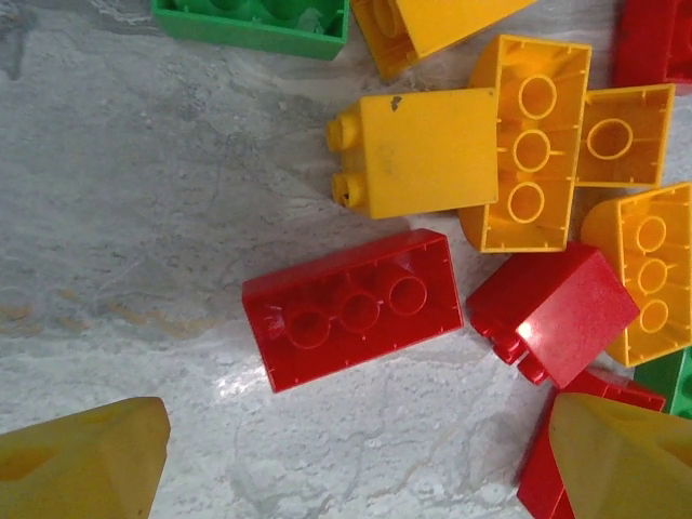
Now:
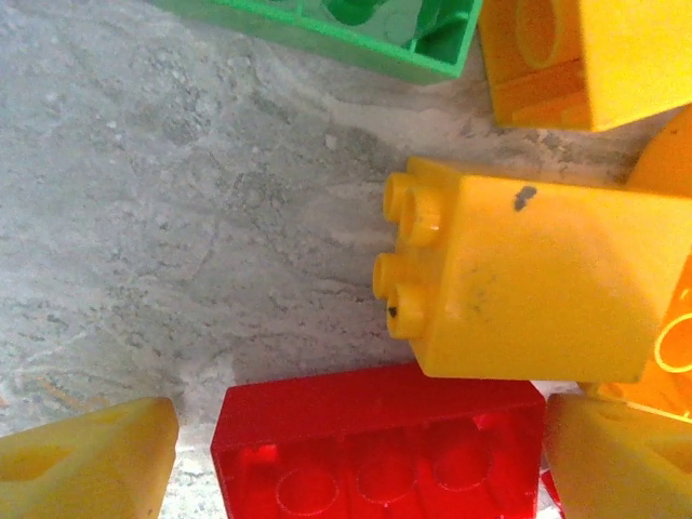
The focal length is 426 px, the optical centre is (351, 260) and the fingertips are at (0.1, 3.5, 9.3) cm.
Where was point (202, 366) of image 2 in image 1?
[222, 274]
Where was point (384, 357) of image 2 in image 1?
[345, 248]
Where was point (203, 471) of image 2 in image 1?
[234, 361]
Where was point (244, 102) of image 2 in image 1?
[225, 88]
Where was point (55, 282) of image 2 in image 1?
[115, 227]
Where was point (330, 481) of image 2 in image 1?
[322, 318]
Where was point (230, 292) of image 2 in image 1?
[234, 217]
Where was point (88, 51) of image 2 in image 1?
[124, 70]
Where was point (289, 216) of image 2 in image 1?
[264, 158]
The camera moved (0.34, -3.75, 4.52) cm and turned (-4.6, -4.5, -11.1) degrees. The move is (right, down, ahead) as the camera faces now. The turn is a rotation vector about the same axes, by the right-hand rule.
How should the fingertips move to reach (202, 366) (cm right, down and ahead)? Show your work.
Match in image 1: (222, 274)
Lens distortion: small
With the camera's turn undone = (222, 274) rotated by (4.6, 4.5, 11.1) degrees = (260, 219)
Disparity in y = 219 - 366 = -147 px
Pixels from centre = 219 - 260 = -41 px
Depth = (focal length × move down - pixels from centre × move ahead) / disparity = (426 × (-3.75) - (-41) × 4.52) / (-147) = (-1597.5 - (-185.32)) / (-147) = -1412.18 / (-147) = 9.6 cm
Right of the camera = (x - centre x) × depth / focal length = (202 - 351) × 9.6 / 426 = -3.4 cm
Down from the camera = (y - centre y) × depth / focal length = (366 - 260) × 9.6 / 426 = 2.4 cm
Offset = (right, down, depth) - fingertips = (-3.4, 2.4, 9.6) - (0.1, 3.5, 9.3) = (-3.5, -1.1, 0.3) cm
Between the fingers? maybe
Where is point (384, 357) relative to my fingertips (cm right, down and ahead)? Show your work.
Match in image 1: (345, 248)
Lens distortion: small
With the camera's turn undone = (345, 248) rotated by (4.6, 4.5, 11.1) degrees = (384, 216)
Disparity in y = 216 - 357 = -141 px
Pixels from centre = 216 - 260 = -44 px
Depth = (focal length × move down - pixels from centre × move ahead) / disparity = (426 × (-3.75) - (-44) × 4.52) / (-141) = (-1597.5 - (-198.88)) / (-141) = -1398.62 / (-141) = 9.9 cm
Right of the camera = (x - centre x) × depth / focal length = (384 - 351) × 9.9 / 426 = 0.8 cm
Down from the camera = (y - centre y) × depth / focal length = (357 - 260) × 9.9 / 426 = 2.3 cm
Offset = (right, down, depth) - fingertips = (0.8, 2.3, 9.9) - (0.1, 3.5, 9.3) = (0.7, -1.2, 0.6) cm
Between the fingers? maybe
